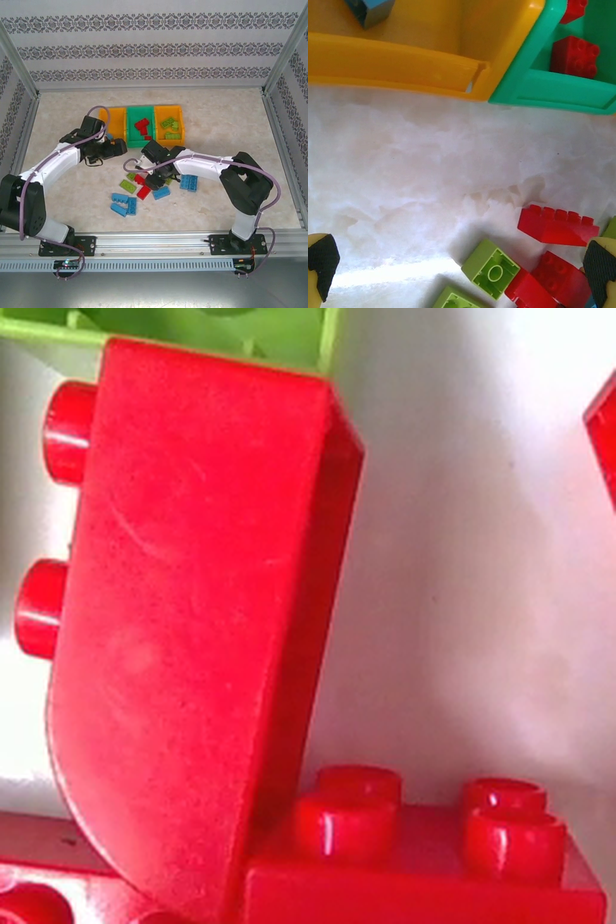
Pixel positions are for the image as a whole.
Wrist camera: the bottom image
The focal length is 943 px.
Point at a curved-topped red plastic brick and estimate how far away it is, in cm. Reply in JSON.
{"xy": [194, 622], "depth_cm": 7.9}
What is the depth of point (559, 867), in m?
0.085
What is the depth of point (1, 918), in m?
0.098
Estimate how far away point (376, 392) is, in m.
0.106
